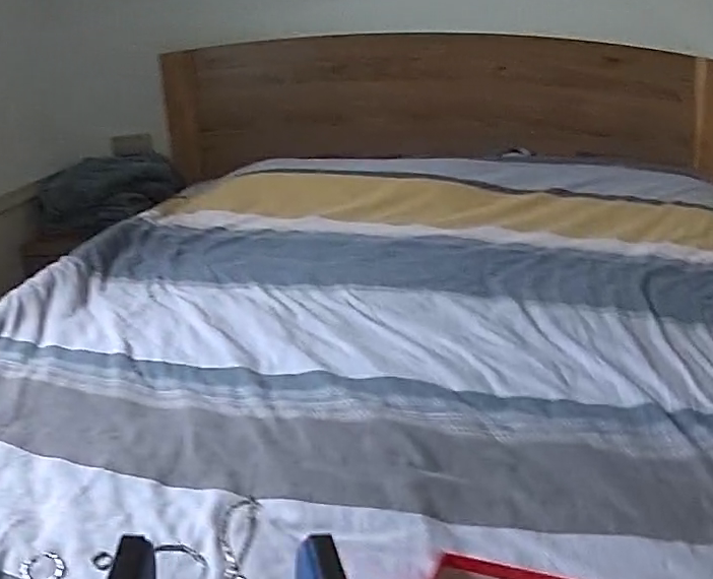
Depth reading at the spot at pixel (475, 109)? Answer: The camera sees the spot at pixel (475, 109) at a depth of 1.86 m.
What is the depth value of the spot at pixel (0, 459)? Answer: The scene depth at the spot at pixel (0, 459) is 0.65 m.
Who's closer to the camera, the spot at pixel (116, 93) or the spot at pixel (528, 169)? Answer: Checking the spot at pixel (116, 93) against the spot at pixel (528, 169), the one with less depth is the spot at pixel (528, 169).
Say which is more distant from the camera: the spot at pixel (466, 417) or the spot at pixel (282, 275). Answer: Measured from the camera, the farther of the spot at pixel (466, 417) and the spot at pixel (282, 275) is the spot at pixel (282, 275).
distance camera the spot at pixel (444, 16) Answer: In this image, the depth of the spot at pixel (444, 16) is roughly 1.82 m.
